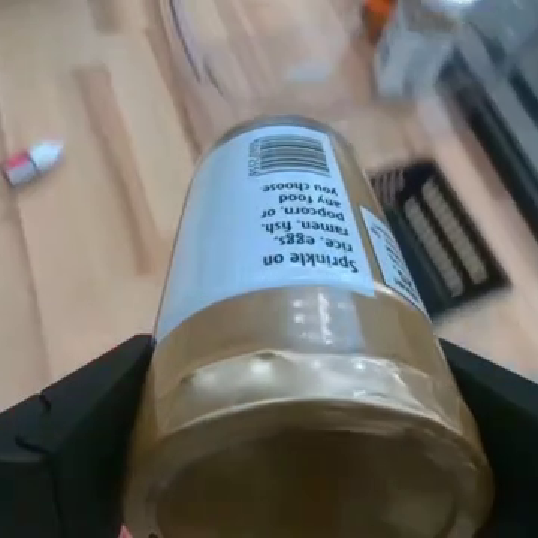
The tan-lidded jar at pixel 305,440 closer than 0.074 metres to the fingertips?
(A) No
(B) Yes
(B)
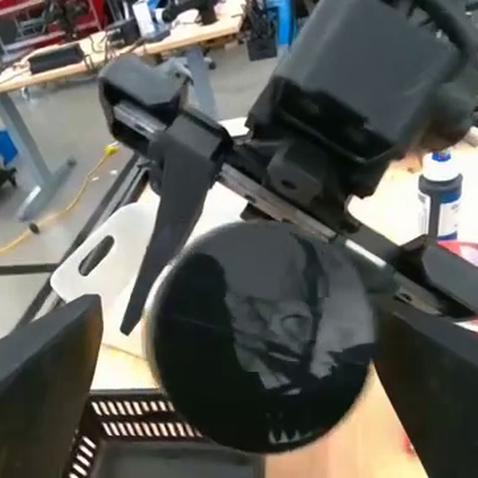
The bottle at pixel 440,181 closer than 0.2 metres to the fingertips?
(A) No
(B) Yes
(A)
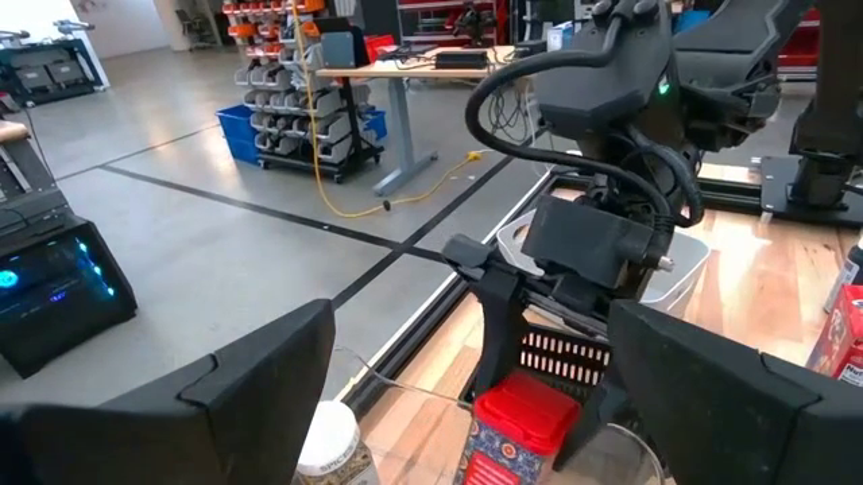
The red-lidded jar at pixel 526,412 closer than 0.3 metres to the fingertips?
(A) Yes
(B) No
(A)
